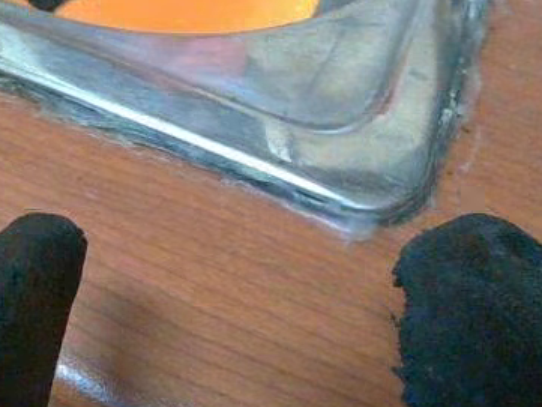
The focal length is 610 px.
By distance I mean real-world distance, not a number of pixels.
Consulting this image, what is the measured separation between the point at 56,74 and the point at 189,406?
0.302 feet

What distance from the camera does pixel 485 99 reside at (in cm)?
16.8

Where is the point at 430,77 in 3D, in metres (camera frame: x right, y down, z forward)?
(0.042, -0.034, 0.166)

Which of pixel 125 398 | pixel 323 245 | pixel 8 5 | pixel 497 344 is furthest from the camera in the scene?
pixel 8 5

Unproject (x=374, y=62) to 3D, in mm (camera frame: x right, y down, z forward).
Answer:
(28, -39, 168)

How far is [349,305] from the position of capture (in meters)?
0.127

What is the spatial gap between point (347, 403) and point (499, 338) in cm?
4.5

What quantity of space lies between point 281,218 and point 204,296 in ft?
0.085

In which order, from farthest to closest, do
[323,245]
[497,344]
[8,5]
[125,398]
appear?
[8,5] > [323,245] > [125,398] > [497,344]

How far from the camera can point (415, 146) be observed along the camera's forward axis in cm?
15.0

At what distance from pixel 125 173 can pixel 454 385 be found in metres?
0.085

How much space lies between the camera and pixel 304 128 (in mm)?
150

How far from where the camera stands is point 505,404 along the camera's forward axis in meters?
0.077

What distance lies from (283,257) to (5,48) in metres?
0.095

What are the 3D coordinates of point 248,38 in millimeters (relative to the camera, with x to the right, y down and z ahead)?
(-7, -47, 171)

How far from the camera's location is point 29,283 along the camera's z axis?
76mm

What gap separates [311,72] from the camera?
16.3 cm

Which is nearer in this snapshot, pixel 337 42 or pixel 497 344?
pixel 497 344

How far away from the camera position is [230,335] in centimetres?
12.0

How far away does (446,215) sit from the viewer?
0.470 feet

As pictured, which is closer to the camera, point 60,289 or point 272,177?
point 60,289

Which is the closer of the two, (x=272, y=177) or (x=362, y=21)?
(x=272, y=177)

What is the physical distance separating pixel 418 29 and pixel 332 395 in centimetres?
11.2
